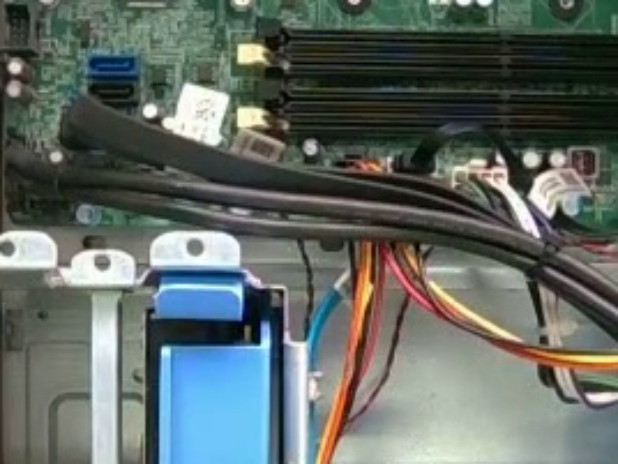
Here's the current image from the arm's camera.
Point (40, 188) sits 28.7 cm from the camera.
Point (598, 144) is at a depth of 32.4 cm.
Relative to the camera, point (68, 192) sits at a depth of 26.7 cm.
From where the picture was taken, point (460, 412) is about 33.3 cm away.
